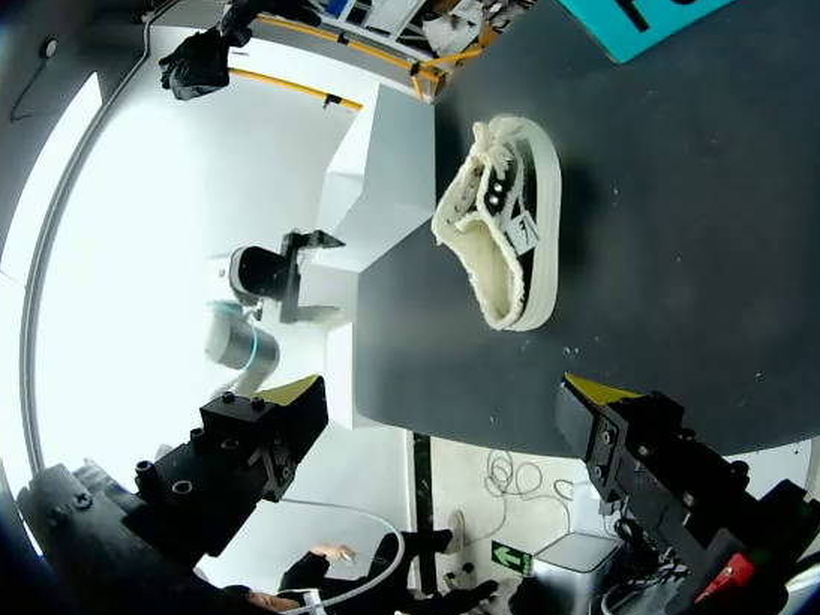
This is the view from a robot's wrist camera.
The real width of the shoe seen at (x=496, y=213) is roughly 5 inches.
The depth of the white tag seen at (x=520, y=230) is 12 inches.
